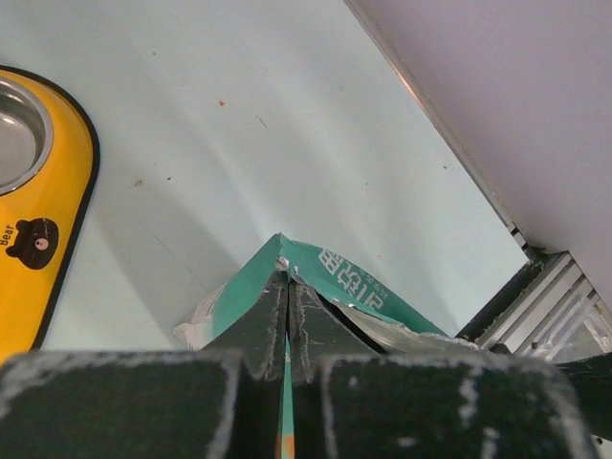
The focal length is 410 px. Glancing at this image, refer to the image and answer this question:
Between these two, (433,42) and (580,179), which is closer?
(580,179)

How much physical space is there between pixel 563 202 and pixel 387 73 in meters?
0.335

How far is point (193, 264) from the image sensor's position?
0.474 m

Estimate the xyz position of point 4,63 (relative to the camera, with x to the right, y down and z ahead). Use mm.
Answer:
(-345, -190, 456)

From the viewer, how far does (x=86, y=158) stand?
448mm

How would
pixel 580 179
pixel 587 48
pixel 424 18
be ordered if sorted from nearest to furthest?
1. pixel 587 48
2. pixel 580 179
3. pixel 424 18

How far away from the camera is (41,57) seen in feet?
1.547

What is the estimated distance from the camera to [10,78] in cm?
41.3

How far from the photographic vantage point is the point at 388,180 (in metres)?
0.596

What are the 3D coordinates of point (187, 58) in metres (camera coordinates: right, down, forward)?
(-0.156, -0.225, 0.536)

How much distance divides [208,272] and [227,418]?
45.7 cm

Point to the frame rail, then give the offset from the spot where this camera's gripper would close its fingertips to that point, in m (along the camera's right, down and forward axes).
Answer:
[547, 296], offset (0.378, 0.085, 0.492)

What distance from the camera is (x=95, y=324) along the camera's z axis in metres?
0.424

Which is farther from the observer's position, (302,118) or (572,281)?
(572,281)

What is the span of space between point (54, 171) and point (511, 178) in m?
0.650

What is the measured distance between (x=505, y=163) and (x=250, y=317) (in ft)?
2.222

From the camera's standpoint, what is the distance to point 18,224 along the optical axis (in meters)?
0.383

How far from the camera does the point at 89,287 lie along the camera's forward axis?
0.431m
